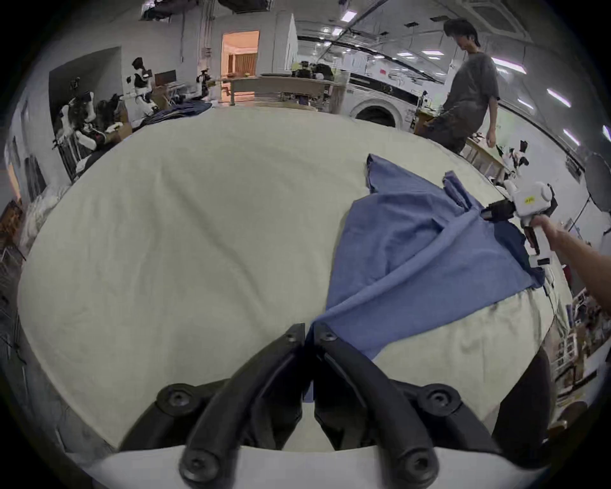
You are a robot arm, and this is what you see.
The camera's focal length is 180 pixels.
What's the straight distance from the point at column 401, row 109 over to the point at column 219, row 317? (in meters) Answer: It comes to 1.596 meters.
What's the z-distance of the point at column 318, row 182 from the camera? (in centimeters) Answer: Somewhere near 26.9 centimeters.
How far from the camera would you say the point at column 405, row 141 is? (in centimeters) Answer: 62.0 centimeters from the camera.
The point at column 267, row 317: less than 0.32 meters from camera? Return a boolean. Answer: true
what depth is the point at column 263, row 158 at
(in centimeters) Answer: About 29.9 centimeters from the camera.
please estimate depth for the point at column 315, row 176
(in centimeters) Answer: Depth: 28.0 centimeters.
